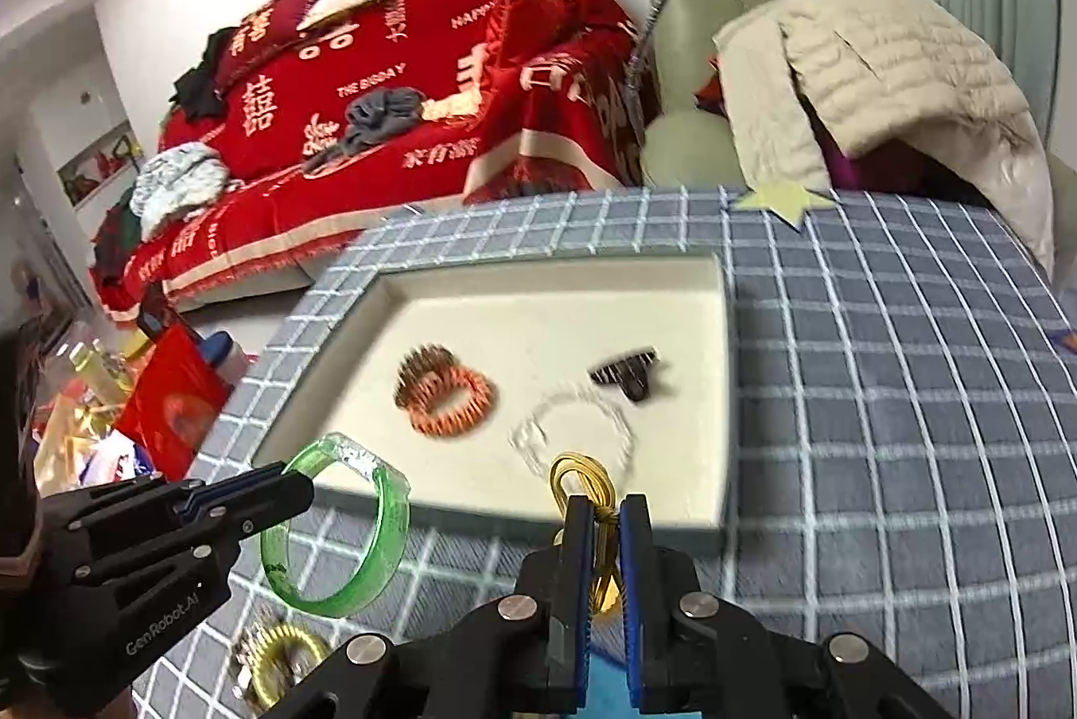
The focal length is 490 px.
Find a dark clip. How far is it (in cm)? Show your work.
Pixel: (627, 375)
Edge pixels: (620, 356), (635, 403)
Size in the image = sqrt((635 - 620)**2 + (403 - 356)**2) = 49 px
Real size ~ 2.9 cm
Depth = focal length * real size / size in the image = 490 * 2.9 / 49 = 29.0 cm
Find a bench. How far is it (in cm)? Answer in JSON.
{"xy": [894, 451], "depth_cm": 23.6}
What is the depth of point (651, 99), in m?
1.25
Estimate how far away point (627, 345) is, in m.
0.32
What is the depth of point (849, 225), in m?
0.40
